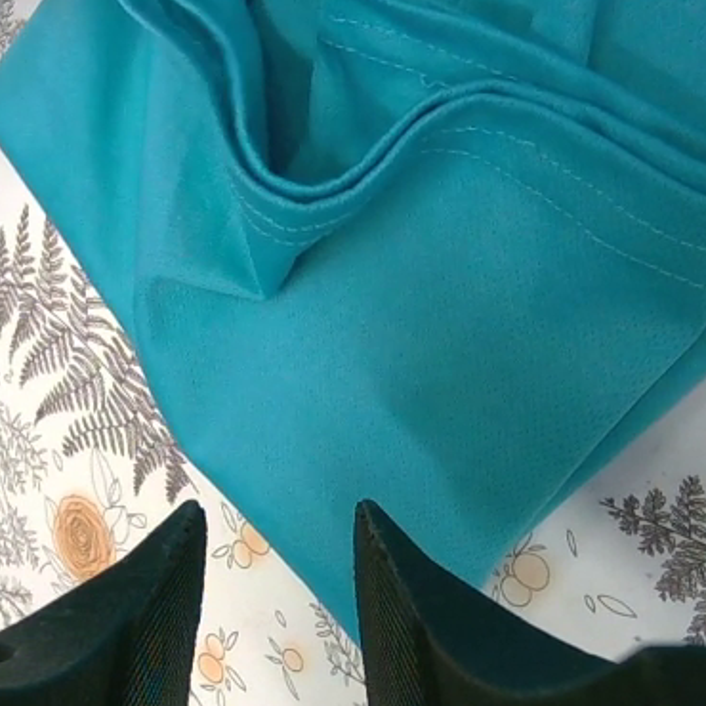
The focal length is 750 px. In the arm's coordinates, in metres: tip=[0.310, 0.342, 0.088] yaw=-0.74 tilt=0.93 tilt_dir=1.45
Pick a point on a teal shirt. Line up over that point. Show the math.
Teal shirt: pixel (422, 220)
Where the gripper would land: (419, 465)
Offset right in the picture ≈ 0.001 m
Offset up in the picture ≈ 0.061 m
Picture right, in the arm's axes = (cos(yaw), sin(yaw)) = (cos(-0.74), sin(-0.74)) = (0.738, -0.674)
Picture up, in the arm's axes = (-sin(yaw), cos(yaw)) = (0.674, 0.738)
Move = offset right × picture right + offset up × picture up = 0.001 × (0.738, -0.674) + 0.061 × (0.674, 0.738) = (0.042, 0.044) m
Goal = tip + move = (0.310, 0.342) + (0.042, 0.044) = (0.352, 0.386) m
Length of the move = √(0.042² + 0.044²) = 0.061 m
Lined up to begin with (within 0.02 m)? 0.061 ≥ 0.02, so no
